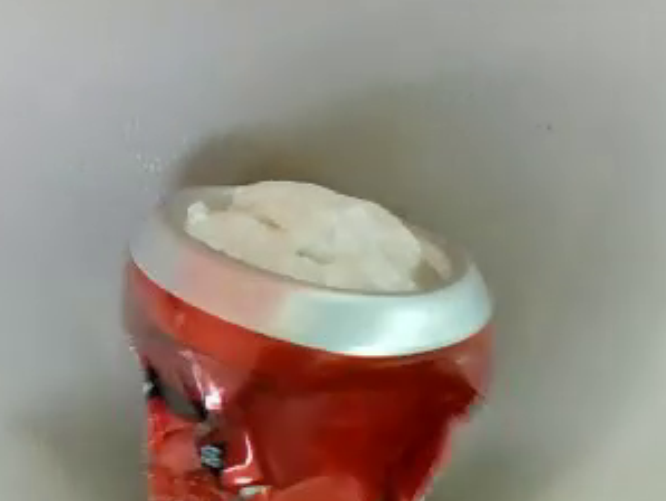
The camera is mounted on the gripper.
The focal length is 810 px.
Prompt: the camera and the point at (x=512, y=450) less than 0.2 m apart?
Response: yes

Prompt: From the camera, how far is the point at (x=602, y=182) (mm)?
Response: 140 mm

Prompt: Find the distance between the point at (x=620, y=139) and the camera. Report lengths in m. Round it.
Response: 0.14 m

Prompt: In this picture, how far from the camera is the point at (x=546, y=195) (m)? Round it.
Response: 0.14 m

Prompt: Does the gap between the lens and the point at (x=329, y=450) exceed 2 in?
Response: yes

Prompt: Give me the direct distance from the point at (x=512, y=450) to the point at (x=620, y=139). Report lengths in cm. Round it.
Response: 6 cm

